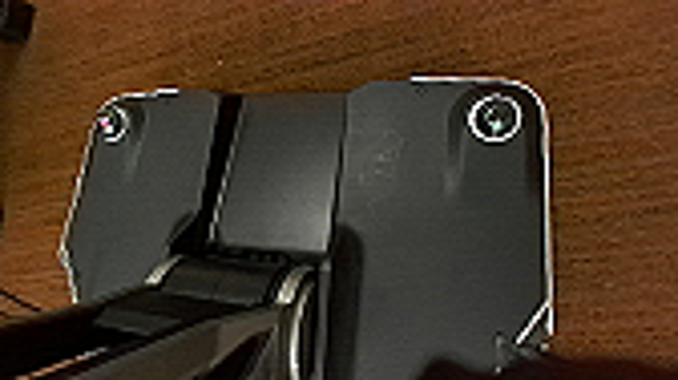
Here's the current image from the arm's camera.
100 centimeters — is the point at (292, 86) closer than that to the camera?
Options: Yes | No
Yes
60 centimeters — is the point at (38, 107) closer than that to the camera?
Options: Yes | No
No
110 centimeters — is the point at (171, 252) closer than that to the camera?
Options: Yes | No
Yes
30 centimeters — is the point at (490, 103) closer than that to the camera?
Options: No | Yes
No
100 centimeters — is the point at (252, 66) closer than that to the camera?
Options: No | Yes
Yes
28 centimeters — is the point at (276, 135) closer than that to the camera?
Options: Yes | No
No
